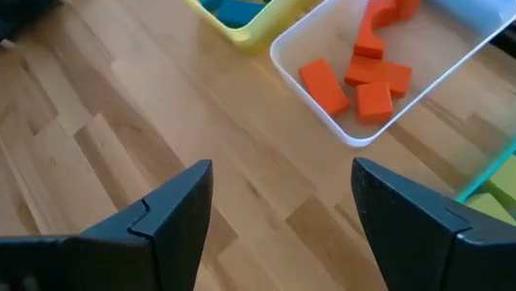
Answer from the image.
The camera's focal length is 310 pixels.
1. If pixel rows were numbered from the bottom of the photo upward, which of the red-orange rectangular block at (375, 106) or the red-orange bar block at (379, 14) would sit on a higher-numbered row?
the red-orange bar block
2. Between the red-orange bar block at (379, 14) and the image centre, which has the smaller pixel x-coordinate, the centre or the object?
the centre
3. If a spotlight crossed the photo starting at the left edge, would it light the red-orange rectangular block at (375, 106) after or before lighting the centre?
after
